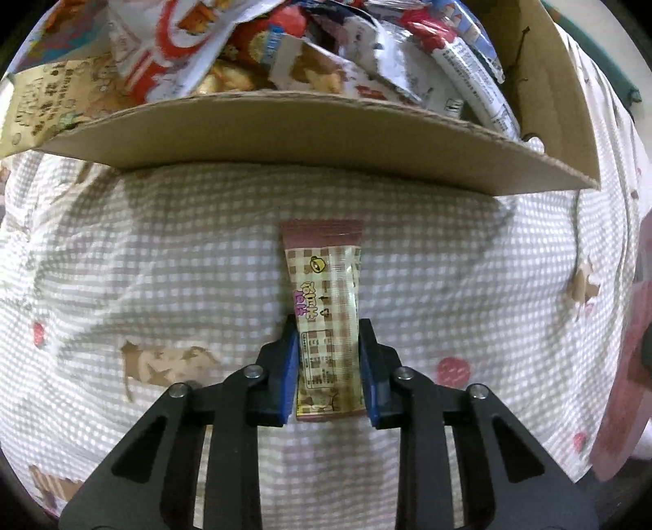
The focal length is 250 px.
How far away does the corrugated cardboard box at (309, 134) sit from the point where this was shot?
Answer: 78 millimetres
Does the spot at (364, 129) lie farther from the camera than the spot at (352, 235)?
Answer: No
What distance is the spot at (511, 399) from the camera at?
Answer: 106 millimetres
